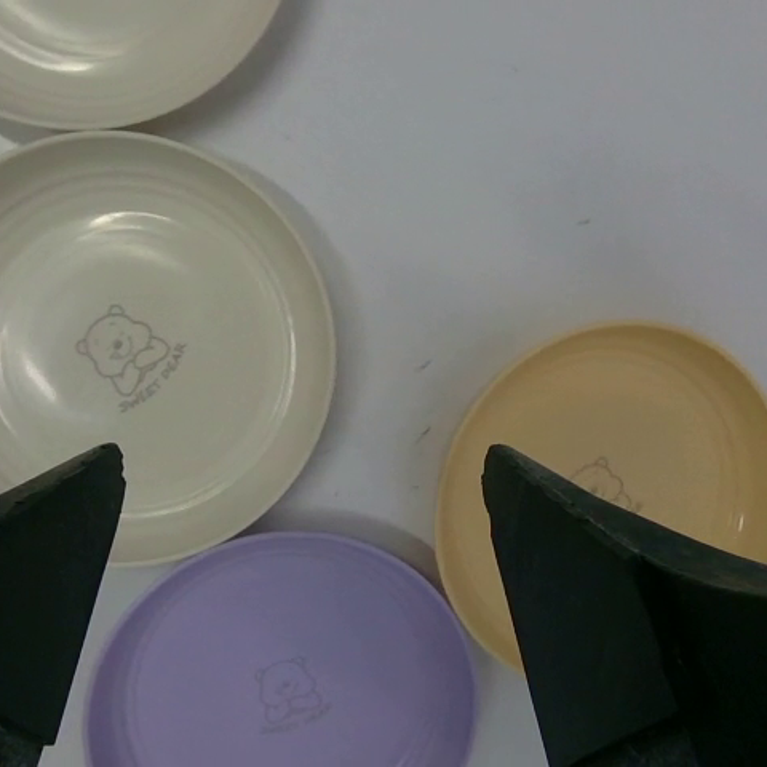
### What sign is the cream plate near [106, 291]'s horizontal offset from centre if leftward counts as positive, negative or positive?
positive

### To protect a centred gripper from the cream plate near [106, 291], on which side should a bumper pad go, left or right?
left

